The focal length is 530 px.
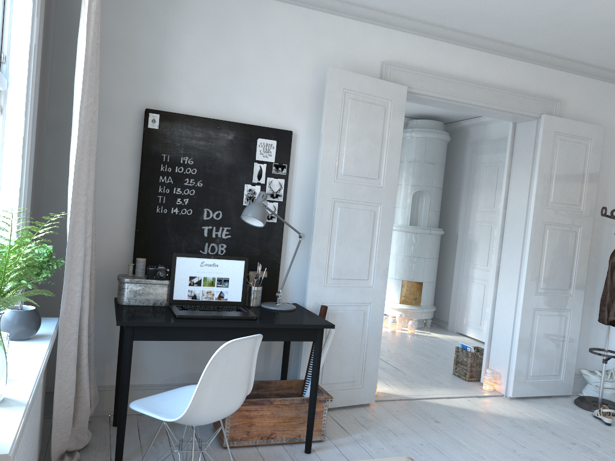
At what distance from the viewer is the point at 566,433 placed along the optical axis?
148 inches

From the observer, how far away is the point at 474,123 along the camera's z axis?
695cm

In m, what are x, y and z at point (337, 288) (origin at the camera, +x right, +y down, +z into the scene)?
(0.21, 0.33, 3.69)

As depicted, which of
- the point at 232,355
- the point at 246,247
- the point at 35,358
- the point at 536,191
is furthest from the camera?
the point at 536,191

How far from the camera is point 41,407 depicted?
243 cm

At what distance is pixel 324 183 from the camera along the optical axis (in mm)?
3556

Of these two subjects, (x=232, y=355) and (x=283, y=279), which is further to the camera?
(x=283, y=279)

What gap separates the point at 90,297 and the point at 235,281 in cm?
81

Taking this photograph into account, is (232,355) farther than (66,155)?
No

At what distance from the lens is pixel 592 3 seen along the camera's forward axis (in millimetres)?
3277

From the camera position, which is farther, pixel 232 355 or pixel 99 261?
pixel 99 261

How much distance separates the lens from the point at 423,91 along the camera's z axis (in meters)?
3.93

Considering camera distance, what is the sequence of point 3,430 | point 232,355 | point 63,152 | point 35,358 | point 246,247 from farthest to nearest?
point 246,247, point 63,152, point 232,355, point 35,358, point 3,430

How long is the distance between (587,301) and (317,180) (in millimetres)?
2852

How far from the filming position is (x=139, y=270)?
308 centimetres

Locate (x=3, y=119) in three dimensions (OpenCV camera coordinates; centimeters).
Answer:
(-127, -50, 223)

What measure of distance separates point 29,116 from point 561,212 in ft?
12.9

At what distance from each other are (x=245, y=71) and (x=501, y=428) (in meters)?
3.01

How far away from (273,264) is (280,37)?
152 cm

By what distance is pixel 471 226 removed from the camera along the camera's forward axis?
6.86 meters

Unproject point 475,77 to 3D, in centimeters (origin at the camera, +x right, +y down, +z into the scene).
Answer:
(130, -126, 412)

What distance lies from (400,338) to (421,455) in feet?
10.6

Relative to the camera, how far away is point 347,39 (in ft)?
12.2
